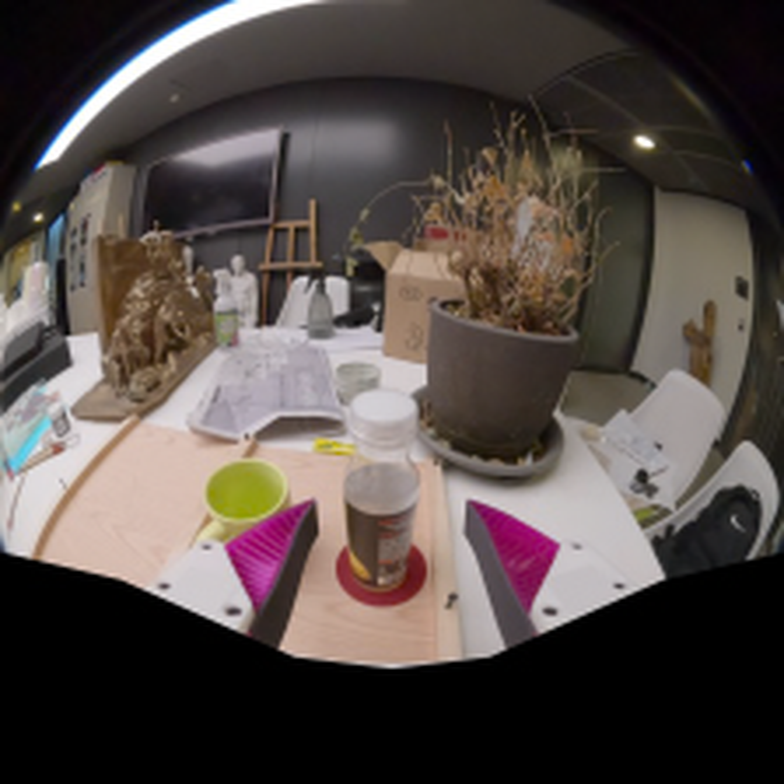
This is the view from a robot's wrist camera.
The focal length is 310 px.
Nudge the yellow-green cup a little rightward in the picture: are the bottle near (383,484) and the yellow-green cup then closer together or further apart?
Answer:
closer together
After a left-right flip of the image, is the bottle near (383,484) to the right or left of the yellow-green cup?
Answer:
left
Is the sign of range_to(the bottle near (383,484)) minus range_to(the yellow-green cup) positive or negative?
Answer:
negative
